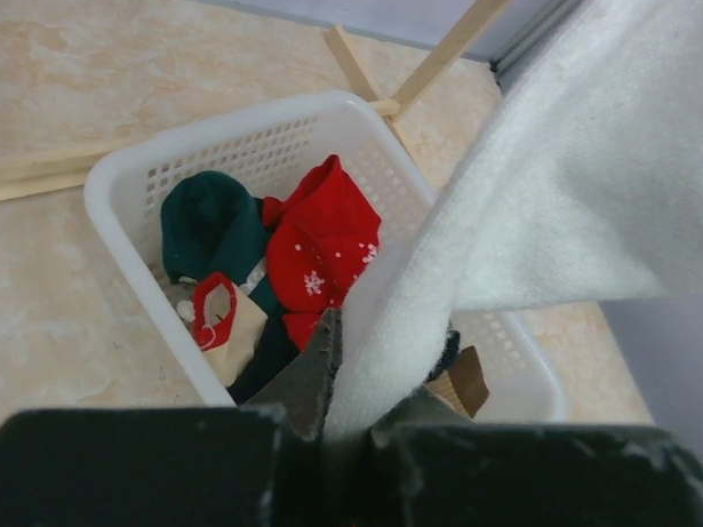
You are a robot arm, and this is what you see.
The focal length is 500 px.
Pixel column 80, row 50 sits 43.7 centimeters from the camera.
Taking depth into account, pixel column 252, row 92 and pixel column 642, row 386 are 68.4 centimeters apart.
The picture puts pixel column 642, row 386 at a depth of 73.1 centimeters.
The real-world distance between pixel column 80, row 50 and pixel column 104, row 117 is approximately 7.2 centimeters.
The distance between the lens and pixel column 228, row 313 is 32.1 centimeters.
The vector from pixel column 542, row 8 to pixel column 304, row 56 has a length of 44.5 centimeters.
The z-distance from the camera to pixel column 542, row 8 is 78.8 centimeters.
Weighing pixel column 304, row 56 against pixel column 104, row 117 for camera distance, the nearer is pixel column 104, row 117.
